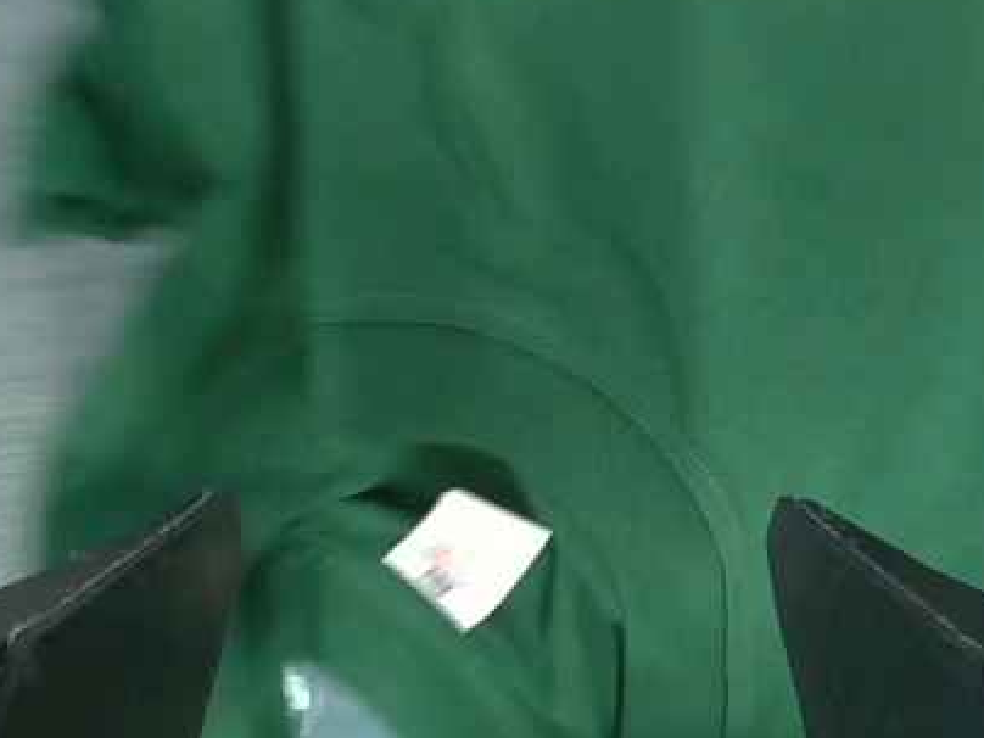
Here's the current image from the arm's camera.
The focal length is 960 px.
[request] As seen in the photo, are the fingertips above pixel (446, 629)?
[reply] yes
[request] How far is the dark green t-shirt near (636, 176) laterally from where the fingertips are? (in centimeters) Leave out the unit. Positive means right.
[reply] +2.9
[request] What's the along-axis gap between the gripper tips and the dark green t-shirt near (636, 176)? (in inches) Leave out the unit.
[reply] 3.5
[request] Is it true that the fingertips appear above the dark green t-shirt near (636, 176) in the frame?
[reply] no
